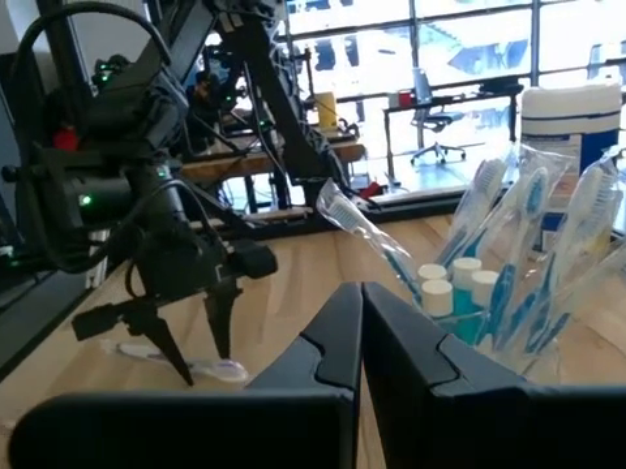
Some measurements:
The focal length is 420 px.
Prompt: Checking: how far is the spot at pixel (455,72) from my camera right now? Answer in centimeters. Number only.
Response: 430.4

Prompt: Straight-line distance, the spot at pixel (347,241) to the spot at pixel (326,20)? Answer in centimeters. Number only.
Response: 416.5

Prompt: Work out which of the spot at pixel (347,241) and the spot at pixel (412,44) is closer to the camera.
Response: spot at pixel (347,241)

